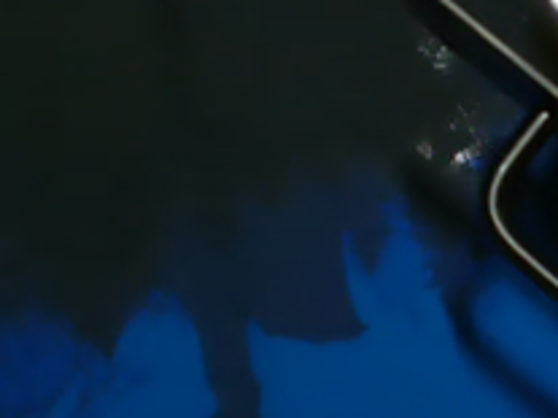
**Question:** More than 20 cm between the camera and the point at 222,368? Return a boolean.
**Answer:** True

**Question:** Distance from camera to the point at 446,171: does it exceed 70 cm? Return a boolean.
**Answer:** False

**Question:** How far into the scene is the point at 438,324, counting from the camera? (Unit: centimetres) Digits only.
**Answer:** 37.3

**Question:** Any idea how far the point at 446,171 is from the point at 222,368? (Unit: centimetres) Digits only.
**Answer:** 9.1

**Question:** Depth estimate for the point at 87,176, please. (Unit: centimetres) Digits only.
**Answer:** 38.7

